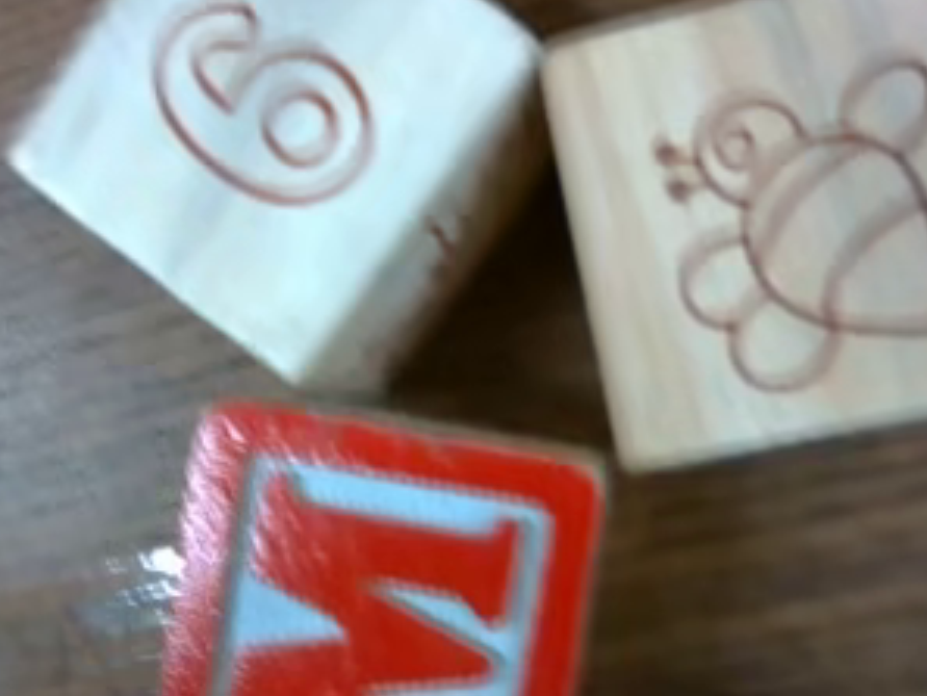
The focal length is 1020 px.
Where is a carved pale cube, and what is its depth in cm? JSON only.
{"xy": [285, 132], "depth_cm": 7.3}
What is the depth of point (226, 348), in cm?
10.6
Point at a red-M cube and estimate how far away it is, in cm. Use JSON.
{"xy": [388, 538], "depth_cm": 7.2}
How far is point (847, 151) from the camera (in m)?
0.067
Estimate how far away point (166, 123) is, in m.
0.074
